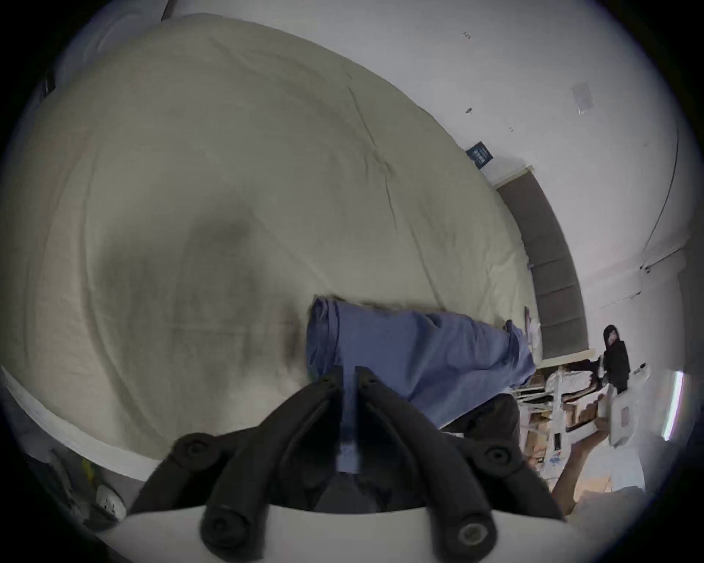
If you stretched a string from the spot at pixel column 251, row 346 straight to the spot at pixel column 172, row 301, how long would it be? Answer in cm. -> Around 6.7 cm, point to point.
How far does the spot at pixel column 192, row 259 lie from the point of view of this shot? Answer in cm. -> The spot at pixel column 192, row 259 sits about 12.3 cm away.
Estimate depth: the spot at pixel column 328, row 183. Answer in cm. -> Depth: 21.4 cm.
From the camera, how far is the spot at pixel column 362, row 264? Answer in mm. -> 212 mm or so.
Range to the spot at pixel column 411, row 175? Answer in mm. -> The depth is 339 mm.
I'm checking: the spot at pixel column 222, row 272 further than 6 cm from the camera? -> yep
